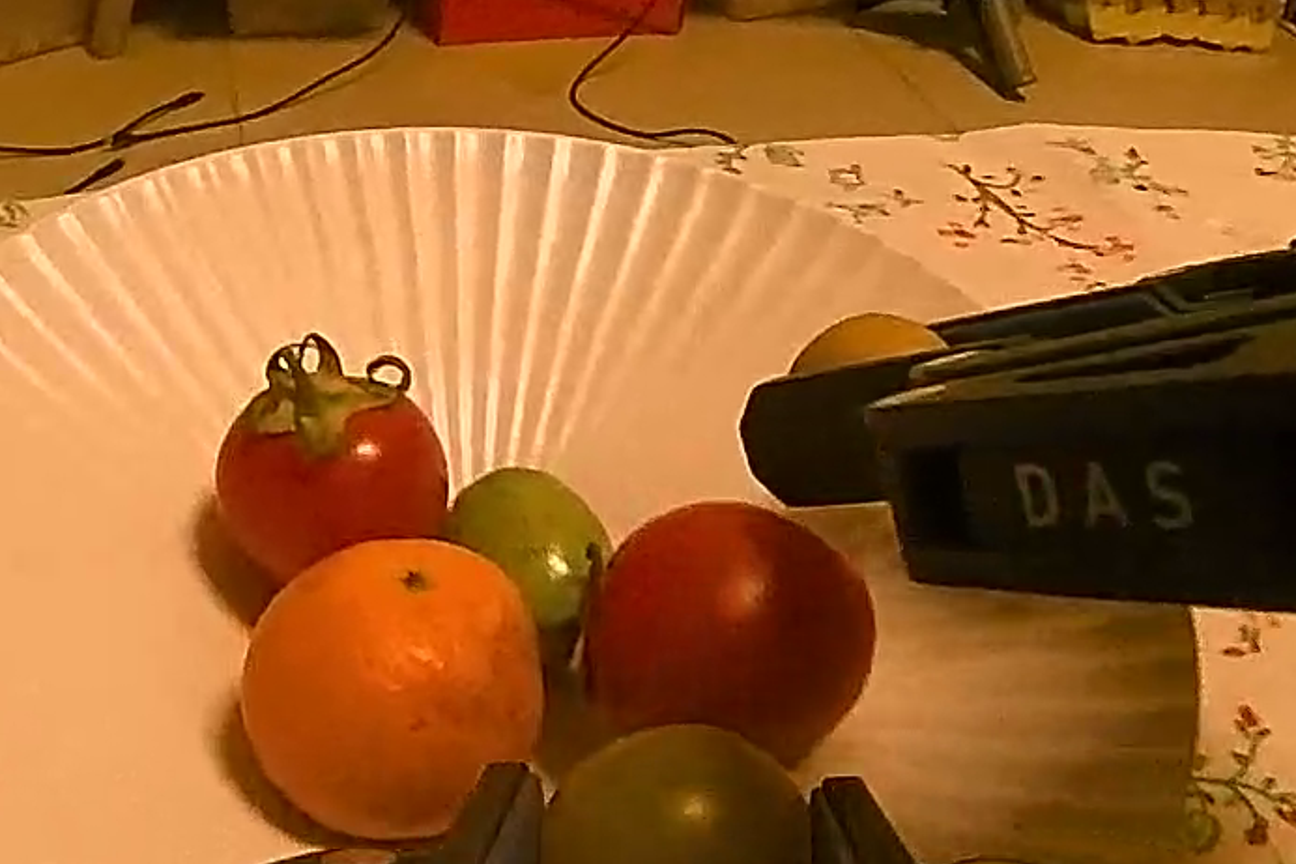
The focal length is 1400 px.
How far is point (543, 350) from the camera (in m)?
0.262
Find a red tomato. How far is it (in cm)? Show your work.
Position in the image: (730, 627)
Edges: (590, 600), (874, 656)
Size in pixels = √((874 - 590)² + (656 - 600)²) = 289 px
True size ≈ 4.1 cm
Depth = focal length · true size / size in pixels = 1400 · 4.1 / 289 = 19.9 cm
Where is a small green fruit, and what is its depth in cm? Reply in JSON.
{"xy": [533, 530], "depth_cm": 21.2}
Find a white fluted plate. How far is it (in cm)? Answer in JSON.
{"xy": [62, 496], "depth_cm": 20.9}
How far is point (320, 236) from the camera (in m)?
0.258
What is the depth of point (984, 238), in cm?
34.9
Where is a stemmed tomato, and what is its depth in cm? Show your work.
Position in the image: (328, 459)
Edges: (215, 487), (428, 415)
Size in pixels = √((428 - 215)² + (487 - 415)²) = 225 px
True size ≈ 3.5 cm
Depth = focal length · true size / size in pixels = 1400 · 3.5 / 225 = 21.8 cm
